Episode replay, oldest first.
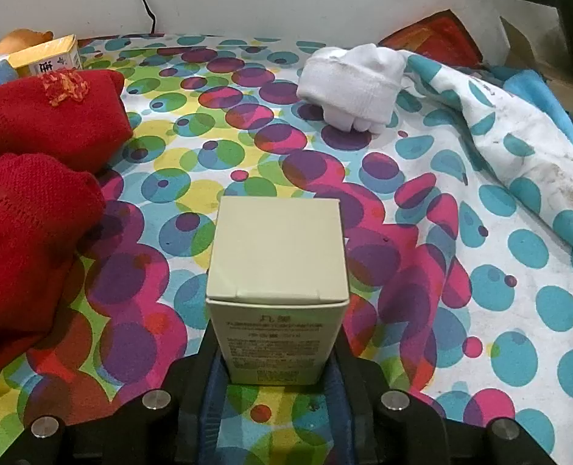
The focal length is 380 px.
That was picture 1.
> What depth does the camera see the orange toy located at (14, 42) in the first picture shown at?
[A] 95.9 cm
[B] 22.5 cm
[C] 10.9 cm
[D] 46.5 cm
[B] 22.5 cm
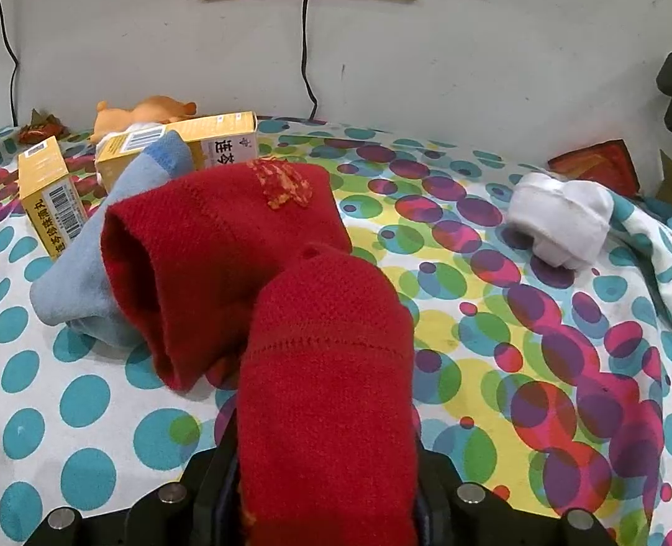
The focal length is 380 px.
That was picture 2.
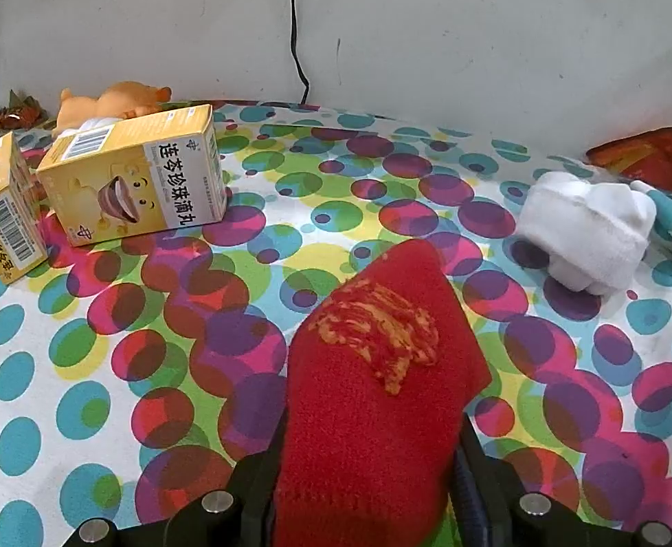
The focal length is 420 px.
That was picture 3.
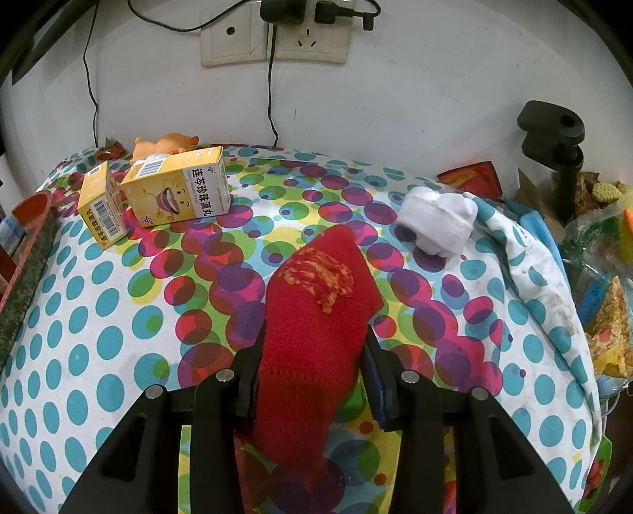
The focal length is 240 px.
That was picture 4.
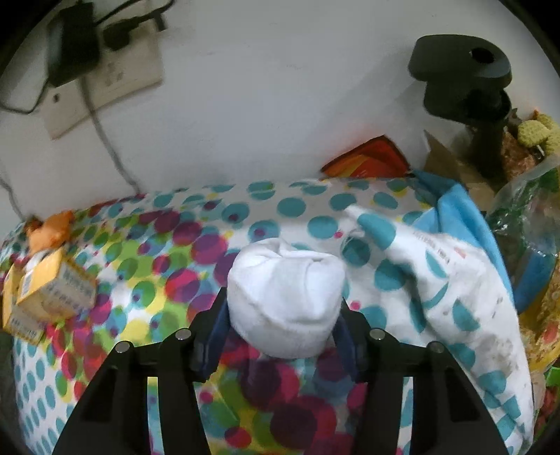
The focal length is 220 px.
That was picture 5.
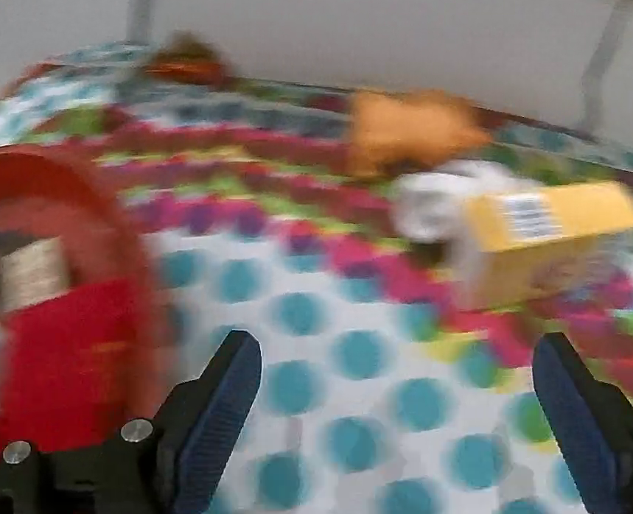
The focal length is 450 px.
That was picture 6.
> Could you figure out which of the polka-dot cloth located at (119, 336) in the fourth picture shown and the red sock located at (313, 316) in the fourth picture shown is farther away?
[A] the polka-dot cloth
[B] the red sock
[A] the polka-dot cloth
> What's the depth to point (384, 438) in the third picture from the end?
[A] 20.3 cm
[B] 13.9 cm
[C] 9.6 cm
[C] 9.6 cm
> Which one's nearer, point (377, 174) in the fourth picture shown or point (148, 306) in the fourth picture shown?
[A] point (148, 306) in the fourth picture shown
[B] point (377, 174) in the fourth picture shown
[A] point (148, 306) in the fourth picture shown
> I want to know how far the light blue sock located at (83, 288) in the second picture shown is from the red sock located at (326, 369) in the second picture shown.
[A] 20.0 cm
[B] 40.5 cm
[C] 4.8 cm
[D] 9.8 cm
[D] 9.8 cm
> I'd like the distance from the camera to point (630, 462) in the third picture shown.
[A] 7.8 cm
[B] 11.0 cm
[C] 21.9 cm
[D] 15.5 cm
[B] 11.0 cm
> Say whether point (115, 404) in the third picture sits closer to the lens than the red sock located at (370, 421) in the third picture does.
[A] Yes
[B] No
[B] No
